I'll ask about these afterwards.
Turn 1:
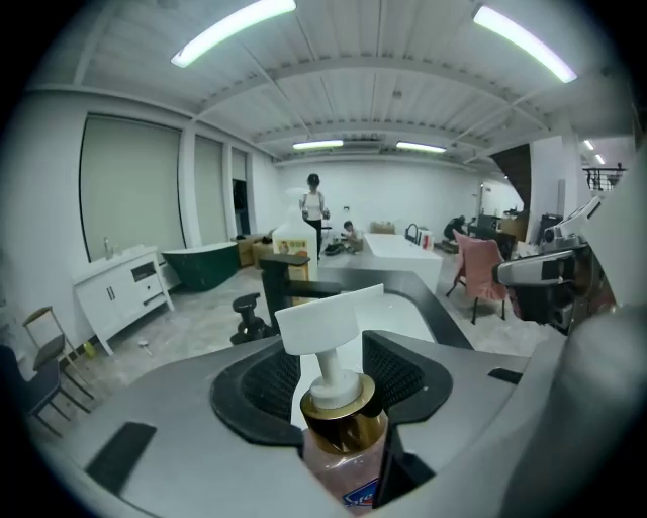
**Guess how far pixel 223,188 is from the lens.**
About 2.67 m from the camera.

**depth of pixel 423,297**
I'd estimate 0.45 m.

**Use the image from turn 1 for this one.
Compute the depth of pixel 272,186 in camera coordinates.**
Depth: 4.29 m.

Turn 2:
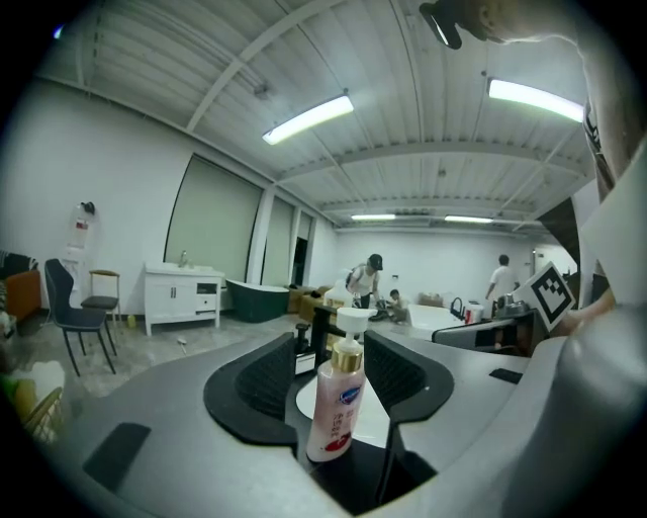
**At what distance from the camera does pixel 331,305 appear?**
Somewhere near 0.53 m.

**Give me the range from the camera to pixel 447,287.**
Roughly 3.83 m from the viewpoint.

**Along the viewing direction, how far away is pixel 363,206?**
3.79 m or so.

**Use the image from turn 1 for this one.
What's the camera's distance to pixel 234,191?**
About 3.17 m from the camera.

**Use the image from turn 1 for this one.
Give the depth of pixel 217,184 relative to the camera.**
2.52 m or so.

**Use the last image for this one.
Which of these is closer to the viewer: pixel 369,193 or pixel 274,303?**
Pixel 274,303 is closest.

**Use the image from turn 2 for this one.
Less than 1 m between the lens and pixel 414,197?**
No

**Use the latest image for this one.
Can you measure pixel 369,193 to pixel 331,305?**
I'd say 3.44 m.

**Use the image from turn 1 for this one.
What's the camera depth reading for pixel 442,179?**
3.79 m.

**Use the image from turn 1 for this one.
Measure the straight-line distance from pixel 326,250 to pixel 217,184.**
Best guess: 2.77 m.

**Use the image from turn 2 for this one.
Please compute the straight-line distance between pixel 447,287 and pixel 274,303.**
Looks like 4.62 m.

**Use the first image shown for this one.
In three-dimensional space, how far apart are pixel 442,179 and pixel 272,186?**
approx 5.25 m

